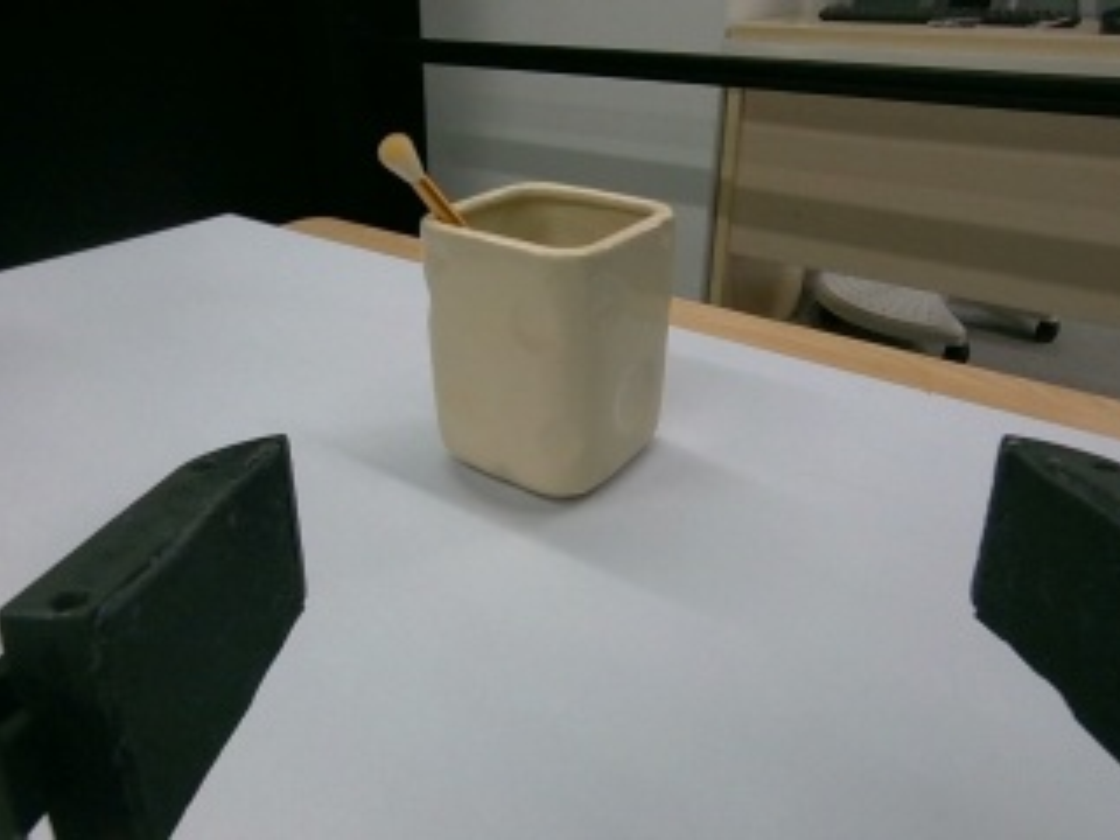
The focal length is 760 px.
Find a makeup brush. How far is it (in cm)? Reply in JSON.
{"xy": [397, 148], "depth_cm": 27.2}
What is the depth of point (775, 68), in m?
1.053
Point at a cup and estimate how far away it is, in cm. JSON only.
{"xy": [551, 274], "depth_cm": 25.6}
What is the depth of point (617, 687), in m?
0.228
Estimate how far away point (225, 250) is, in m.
0.602
